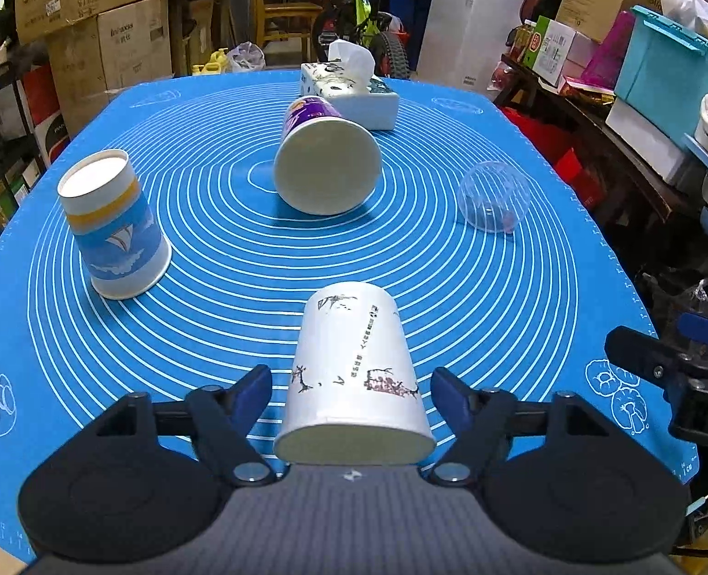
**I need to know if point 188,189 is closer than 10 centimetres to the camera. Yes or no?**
No.

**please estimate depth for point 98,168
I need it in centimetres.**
15.5

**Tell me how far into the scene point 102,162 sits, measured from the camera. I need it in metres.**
0.159

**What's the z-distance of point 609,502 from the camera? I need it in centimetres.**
3.9

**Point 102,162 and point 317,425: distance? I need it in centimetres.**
19.6

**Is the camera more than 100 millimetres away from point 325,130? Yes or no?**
Yes.

